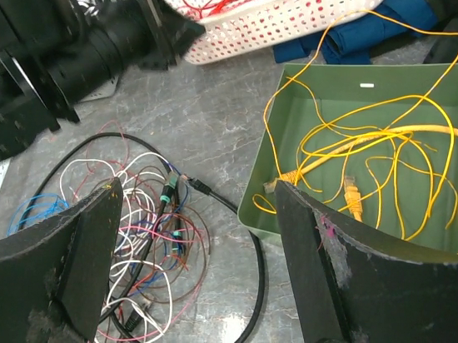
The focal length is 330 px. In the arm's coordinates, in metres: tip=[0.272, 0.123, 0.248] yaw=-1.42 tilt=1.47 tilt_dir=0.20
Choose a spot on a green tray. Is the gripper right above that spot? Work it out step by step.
Green tray: at (258, 193)
Spot straight below the gripper: (299, 282)
Error right in the image ≈ -0.024 m
Error up in the image ≈ 0.091 m
Image right, in the arm's axes = (cos(yaw), sin(yaw)) = (cos(-1.42), sin(-1.42)) = (0.150, -0.989)
Image up, in the arm's axes = (-sin(yaw), cos(yaw)) = (0.989, 0.150)
Move = error right × image right + error up × image up = -0.024 × (0.150, -0.989) + 0.091 × (0.989, 0.150) = (0.086, 0.037) m
New position = tip + move = (0.272, 0.123) + (0.086, 0.037) = (0.358, 0.160) m
Length of the move = √(0.086² + 0.037²) = 0.094 m
Lined up (within 0.02 m)? 0.094 ≥ 0.02, so no
